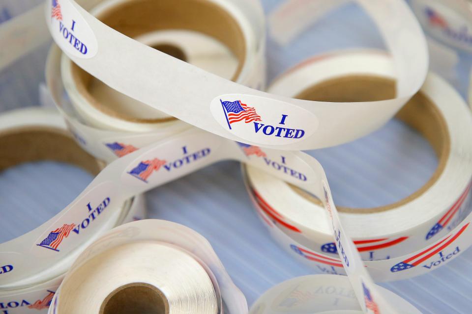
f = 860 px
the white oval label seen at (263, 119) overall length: 0.04 m
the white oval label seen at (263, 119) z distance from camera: 0.34 m
